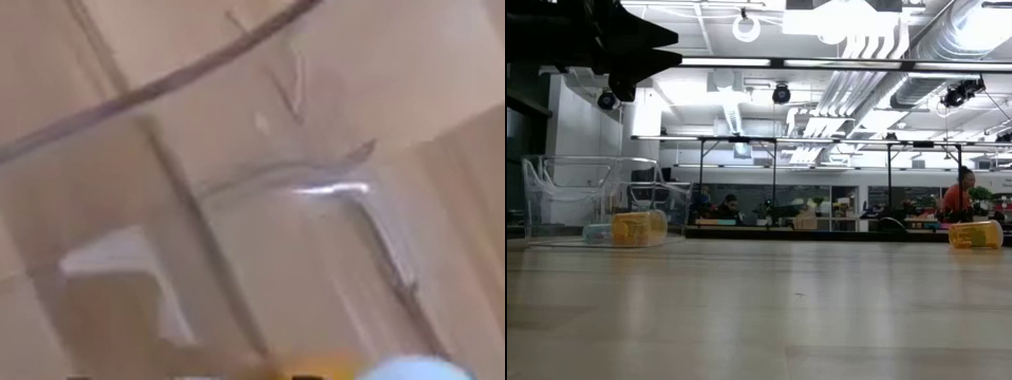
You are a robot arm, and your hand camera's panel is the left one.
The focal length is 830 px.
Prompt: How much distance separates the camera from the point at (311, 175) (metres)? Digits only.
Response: 0.209

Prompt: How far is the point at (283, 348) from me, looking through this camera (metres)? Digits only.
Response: 0.201

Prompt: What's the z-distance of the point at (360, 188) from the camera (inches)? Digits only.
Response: 8.3

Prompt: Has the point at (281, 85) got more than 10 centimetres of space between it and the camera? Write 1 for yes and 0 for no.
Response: 1

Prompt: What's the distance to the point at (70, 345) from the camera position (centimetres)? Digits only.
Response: 19.3

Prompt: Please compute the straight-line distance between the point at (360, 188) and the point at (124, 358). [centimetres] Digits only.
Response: 7.1

